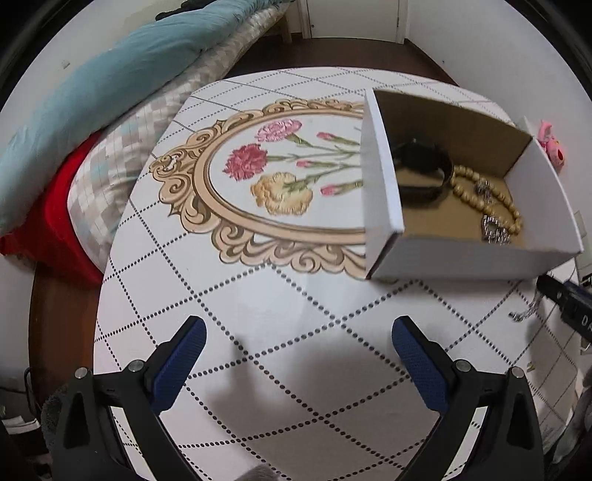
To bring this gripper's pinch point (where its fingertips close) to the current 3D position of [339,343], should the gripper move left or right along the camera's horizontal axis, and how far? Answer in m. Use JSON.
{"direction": "right", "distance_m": 0.027}

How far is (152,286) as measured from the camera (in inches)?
6.65

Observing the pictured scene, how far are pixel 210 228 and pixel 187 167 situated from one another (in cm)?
9.2

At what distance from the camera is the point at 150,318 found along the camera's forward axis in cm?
15.8

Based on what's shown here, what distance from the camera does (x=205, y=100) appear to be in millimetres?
273

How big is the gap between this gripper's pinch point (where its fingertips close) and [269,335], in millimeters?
32

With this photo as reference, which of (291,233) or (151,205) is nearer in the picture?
(291,233)

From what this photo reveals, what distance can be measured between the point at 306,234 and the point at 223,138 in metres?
0.16

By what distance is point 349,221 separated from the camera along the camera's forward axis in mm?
169

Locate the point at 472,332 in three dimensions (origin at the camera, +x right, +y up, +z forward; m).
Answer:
(0.132, -0.061, 0.125)

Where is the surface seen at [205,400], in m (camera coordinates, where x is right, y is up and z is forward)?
(-0.068, -0.109, 0.131)

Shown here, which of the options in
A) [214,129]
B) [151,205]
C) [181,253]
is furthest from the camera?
[214,129]

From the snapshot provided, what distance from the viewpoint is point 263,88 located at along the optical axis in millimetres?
262

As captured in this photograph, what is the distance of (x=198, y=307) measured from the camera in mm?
158

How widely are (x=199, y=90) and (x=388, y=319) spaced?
0.43 m

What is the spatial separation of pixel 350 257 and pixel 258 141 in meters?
0.15

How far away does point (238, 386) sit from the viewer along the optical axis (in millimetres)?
134

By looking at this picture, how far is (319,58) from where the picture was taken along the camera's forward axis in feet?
3.73

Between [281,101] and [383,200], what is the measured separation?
226 mm

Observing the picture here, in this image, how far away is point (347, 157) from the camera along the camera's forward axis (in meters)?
0.19

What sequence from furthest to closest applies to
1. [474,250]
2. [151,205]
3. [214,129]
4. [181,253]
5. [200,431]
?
[214,129]
[151,205]
[181,253]
[200,431]
[474,250]

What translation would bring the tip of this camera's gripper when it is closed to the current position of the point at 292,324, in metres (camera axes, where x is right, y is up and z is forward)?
(-0.003, -0.014, 0.016)

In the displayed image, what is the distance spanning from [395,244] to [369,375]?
92mm

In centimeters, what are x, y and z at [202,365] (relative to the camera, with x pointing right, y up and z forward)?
(-7.0, -8.4, 14.1)

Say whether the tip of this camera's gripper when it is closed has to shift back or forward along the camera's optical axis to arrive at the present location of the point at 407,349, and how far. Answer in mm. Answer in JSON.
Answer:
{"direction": "back", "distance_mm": 37}

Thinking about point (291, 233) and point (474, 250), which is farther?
point (291, 233)
